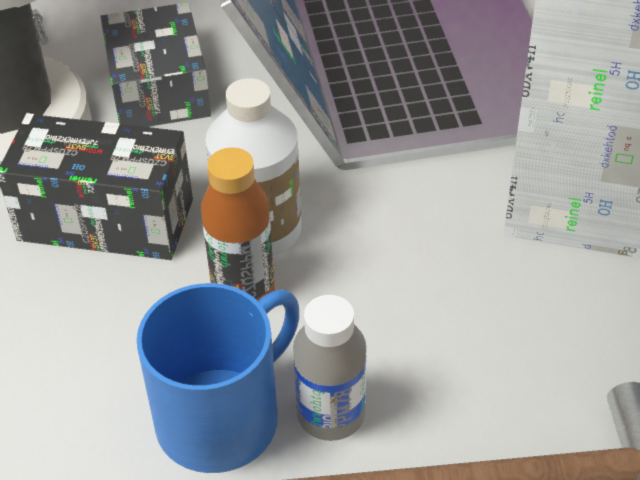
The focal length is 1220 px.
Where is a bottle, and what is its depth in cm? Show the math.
Pixel: (237, 224)
Opposite edges: (203, 227), (269, 222)
Span in the image = √((269 - 203)² + (227 - 222)²) = 66 px
Actual span ≈ 4.4 cm
Distance = focal length × actual span / span in the image = 1220 × 4.4 / 66 = 81.3 cm
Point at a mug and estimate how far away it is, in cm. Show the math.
Pixel: (209, 353)
Opposite edges: (203, 472), (222, 284)
Span in the image = √((222 - 203)² + (472 - 284)²) = 189 px
Actual span ≈ 12.2 cm
Distance = focal length × actual span / span in the image = 1220 × 12.2 / 189 = 78.8 cm
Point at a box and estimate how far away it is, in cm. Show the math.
Pixel: (97, 186)
Opposite edges: (88, 249), (103, 122)
Span in the image = √((103 - 88)² + (249 - 122)²) = 128 px
Actual span ≈ 9.5 cm
Distance = focal length × actual span / span in the image = 1220 × 9.5 / 128 = 90.5 cm
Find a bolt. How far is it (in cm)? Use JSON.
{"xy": [40, 27], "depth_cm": 107.9}
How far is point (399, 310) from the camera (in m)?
0.868
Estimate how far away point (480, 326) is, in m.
0.857
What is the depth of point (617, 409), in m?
0.784
